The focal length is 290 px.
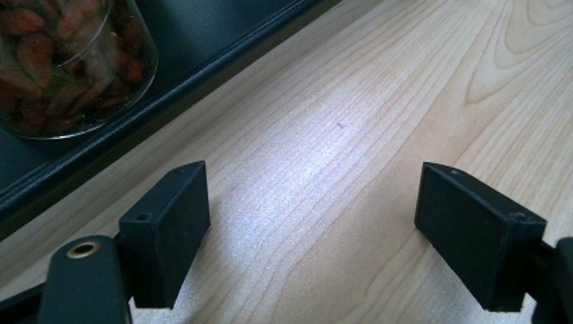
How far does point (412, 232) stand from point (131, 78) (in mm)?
115

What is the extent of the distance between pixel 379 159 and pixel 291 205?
0.130ft

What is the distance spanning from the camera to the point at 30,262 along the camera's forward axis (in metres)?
0.10

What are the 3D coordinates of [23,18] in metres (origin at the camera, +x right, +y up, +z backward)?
(-0.066, 0.036, -0.073)

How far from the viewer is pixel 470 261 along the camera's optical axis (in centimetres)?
6.6

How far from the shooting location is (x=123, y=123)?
0.328 ft

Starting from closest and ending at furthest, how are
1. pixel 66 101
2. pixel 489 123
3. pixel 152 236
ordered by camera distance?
pixel 152 236
pixel 66 101
pixel 489 123

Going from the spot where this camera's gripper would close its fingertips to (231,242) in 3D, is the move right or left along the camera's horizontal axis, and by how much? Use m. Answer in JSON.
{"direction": "left", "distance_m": 0.028}

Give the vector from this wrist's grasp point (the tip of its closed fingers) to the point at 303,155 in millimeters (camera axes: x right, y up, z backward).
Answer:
(-3, 10, -3)

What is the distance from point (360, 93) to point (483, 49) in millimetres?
72

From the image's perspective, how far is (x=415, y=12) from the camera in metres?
0.16

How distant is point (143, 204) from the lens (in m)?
0.07

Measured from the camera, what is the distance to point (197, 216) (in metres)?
0.08

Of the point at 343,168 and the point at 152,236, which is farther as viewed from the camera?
the point at 343,168

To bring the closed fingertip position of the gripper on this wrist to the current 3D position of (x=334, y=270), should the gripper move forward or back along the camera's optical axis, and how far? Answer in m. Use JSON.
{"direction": "back", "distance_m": 0.018}

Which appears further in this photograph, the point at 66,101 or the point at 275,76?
the point at 275,76

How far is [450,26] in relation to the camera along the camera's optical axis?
155 mm

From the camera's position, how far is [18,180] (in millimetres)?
98

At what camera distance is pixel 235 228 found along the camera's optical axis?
0.337 feet

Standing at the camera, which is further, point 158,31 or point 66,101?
point 158,31

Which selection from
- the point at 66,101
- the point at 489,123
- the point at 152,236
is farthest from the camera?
the point at 489,123

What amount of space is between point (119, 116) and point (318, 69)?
0.09 meters

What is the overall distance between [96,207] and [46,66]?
0.163 ft

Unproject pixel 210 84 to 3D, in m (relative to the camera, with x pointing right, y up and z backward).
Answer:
(-0.031, 0.032, -0.119)

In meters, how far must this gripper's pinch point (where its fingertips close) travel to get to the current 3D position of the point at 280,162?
0.01

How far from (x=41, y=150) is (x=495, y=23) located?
21.8 centimetres

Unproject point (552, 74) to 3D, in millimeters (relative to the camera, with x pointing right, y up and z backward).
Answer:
(125, 41, -137)
